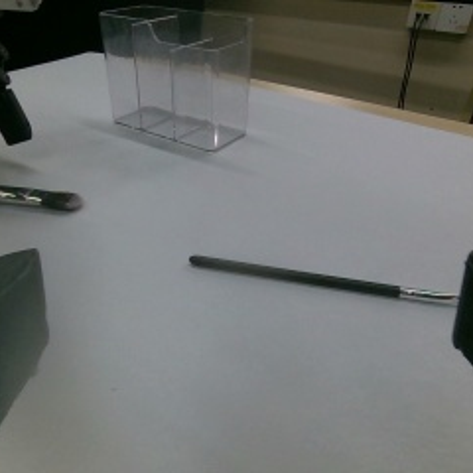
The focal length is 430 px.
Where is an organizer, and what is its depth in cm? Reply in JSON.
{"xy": [178, 52], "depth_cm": 33.9}
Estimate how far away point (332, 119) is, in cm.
43.7
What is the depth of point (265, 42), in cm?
161.2
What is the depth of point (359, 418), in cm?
17.0
